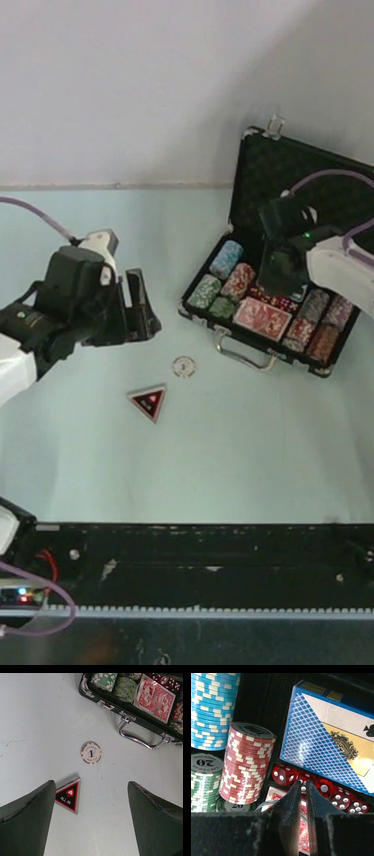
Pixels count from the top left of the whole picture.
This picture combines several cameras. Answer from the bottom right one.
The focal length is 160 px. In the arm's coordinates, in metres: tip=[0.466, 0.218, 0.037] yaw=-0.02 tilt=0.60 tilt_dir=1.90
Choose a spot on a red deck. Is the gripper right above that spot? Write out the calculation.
Red deck: at (272, 792)
Spot straight below the gripper: (303, 782)
Offset right in the picture: about -0.032 m
Offset up in the picture: about -0.014 m
Picture right, in the arm's axes = (cos(yaw), sin(yaw)) = (cos(-0.02), sin(-0.02)) = (1.000, -0.020)
Picture up, in the arm's axes = (-sin(yaw), cos(yaw)) = (0.020, 1.000)
Move = offset right * picture right + offset up * picture up = -0.032 * (1.000, -0.020) + (-0.014) * (0.020, 1.000) = (-0.032, -0.013) m
Target = tip + move = (0.466, 0.218) + (-0.032, -0.013) = (0.434, 0.205) m
Distance to move = sqrt((-0.032)^2 + (-0.013)^2) = 0.035 m
Lined up (within 0.02 m)? 0.035 >= 0.02, so no
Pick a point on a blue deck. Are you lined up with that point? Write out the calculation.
Blue deck: at (346, 738)
Spot straight below the gripper: (303, 782)
Offset right in the picture: about 0.035 m
Offset up in the picture: about 0.045 m
Picture right, in the arm's axes = (cos(yaw), sin(yaw)) = (cos(-0.02), sin(-0.02)) = (1.000, -0.020)
Picture up, in the arm's axes = (-sin(yaw), cos(yaw)) = (0.020, 1.000)
Move = offset right * picture right + offset up * picture up = 0.035 * (1.000, -0.020) + 0.045 * (0.020, 1.000) = (0.036, 0.044) m
Target = tip + move = (0.466, 0.218) + (0.036, 0.044) = (0.502, 0.262) m
Distance to move = sqrt(0.036^2 + 0.044^2) = 0.057 m
Lined up (within 0.02 m)? 0.057 >= 0.02, so no
